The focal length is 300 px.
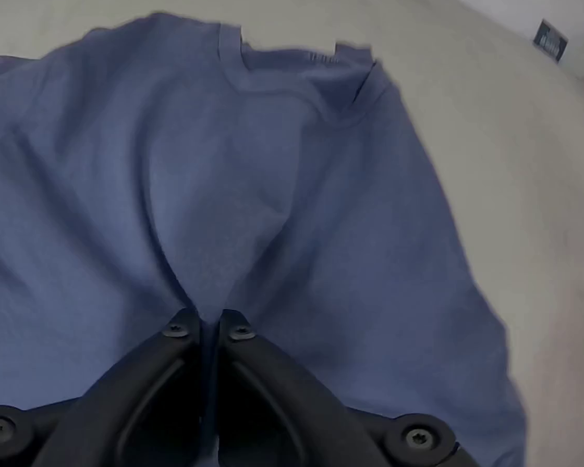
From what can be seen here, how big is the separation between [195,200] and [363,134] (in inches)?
5.32

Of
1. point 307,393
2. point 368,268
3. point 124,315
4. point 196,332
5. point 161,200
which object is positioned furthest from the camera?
point 368,268

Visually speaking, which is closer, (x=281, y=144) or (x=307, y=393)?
(x=307, y=393)

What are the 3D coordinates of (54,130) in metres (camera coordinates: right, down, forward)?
(-0.156, -0.065, 0.144)

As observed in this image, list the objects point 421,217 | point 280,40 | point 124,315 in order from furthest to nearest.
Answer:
point 280,40
point 421,217
point 124,315

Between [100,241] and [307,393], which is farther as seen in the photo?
[100,241]

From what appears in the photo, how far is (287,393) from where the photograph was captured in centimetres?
7.6

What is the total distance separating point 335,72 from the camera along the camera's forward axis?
0.727 ft

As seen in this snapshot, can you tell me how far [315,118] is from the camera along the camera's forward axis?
0.20m

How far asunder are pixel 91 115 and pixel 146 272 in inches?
4.70

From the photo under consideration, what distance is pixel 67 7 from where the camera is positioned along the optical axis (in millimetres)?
214

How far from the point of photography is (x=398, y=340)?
0.16 metres

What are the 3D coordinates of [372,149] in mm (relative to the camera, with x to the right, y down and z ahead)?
(60, -58, 209)

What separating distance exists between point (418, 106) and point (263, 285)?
0.709 ft

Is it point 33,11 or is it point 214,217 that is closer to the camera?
point 214,217

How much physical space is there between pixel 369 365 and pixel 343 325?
0.03 meters

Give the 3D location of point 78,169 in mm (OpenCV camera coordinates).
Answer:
(-128, -36, 144)

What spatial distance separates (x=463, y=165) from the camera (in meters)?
0.23

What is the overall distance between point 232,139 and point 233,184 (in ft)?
0.11

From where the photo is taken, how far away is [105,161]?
14.7 cm

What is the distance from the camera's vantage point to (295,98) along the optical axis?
0.20 meters

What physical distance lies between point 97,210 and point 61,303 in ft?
0.19

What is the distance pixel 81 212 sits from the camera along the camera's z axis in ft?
0.45
